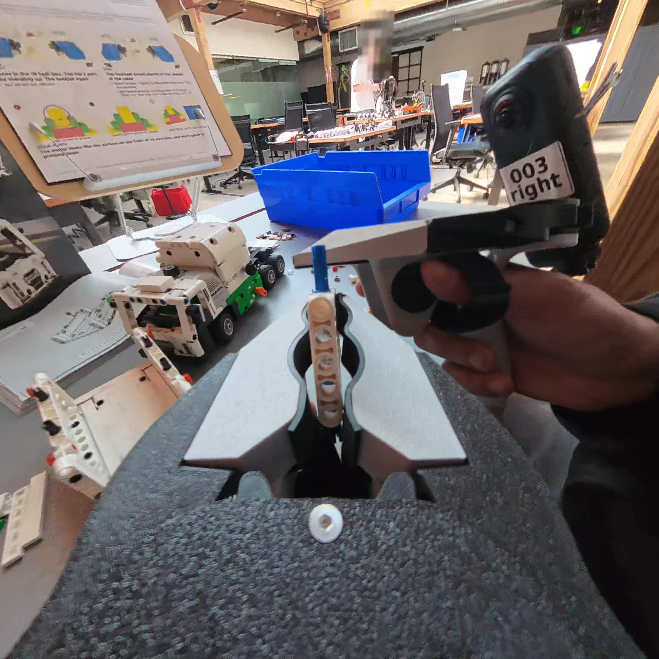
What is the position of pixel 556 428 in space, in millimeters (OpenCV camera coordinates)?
(218, 95, 270)

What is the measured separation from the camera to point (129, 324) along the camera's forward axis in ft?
0.83

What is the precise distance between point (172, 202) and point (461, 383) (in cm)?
430.0

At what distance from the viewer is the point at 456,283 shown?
0.439 ft

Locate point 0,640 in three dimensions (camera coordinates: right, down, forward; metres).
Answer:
(-0.154, 0.145, 0.132)

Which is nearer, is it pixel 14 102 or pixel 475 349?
pixel 475 349

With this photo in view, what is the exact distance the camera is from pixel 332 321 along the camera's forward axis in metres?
0.09

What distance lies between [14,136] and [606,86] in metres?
3.62

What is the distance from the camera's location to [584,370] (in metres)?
0.16

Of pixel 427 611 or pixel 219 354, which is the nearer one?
pixel 427 611

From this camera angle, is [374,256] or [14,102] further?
[14,102]

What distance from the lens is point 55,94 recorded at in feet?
1.32

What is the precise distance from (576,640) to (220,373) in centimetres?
8.9

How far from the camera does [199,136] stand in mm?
504

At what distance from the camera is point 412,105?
14.112 feet

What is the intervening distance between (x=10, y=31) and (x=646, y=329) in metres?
0.76

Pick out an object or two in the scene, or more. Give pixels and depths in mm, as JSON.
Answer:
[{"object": "white-and-green truck model", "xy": [213, 283], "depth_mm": 263}, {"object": "blue pin", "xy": [319, 269], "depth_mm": 96}, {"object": "blue bin", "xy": [340, 189], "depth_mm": 460}]

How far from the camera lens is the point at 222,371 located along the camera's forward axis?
0.289 feet
